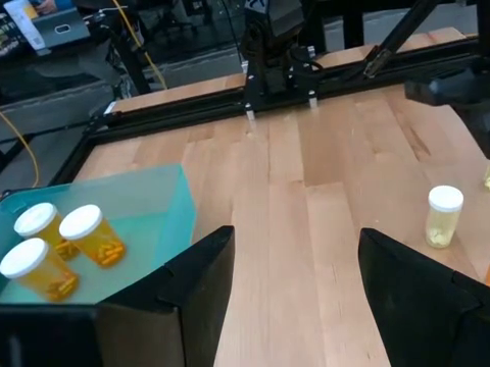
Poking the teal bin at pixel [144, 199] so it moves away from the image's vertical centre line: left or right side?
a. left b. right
b.
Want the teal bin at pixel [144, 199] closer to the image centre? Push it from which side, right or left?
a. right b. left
b.
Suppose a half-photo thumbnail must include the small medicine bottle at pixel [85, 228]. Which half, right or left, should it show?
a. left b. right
a.
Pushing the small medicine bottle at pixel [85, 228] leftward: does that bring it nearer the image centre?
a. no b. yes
a.
